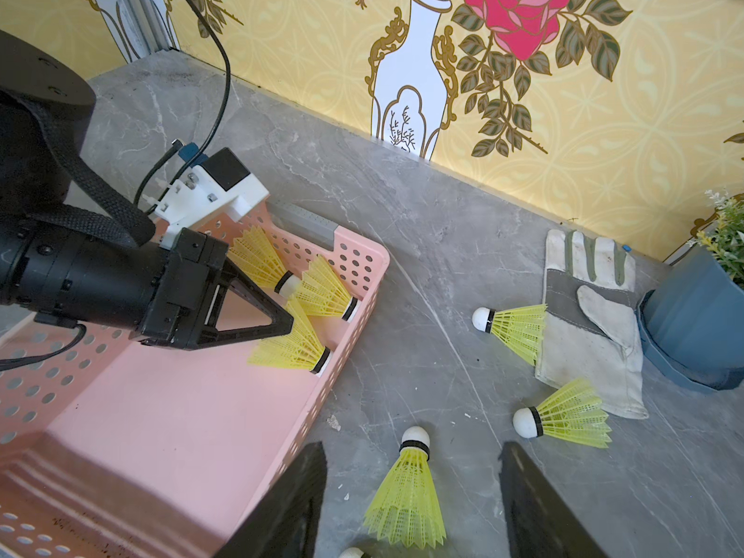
When adding a border on one side to centre the pink box seen at (x=165, y=424), which side is left without a border, right or left?

right

In standard pixel coordinates, does the glove seen at (x=585, y=332) have a larger x-coordinate than the loose shuttlecock seen at (x=406, y=487)?

yes

Making a two-panel strip of the glove seen at (x=585, y=332) and the loose shuttlecock seen at (x=406, y=487) arranged as they are in the photo, which panel goes on the left, the glove seen at (x=585, y=332) or the loose shuttlecock seen at (x=406, y=487)?

the loose shuttlecock

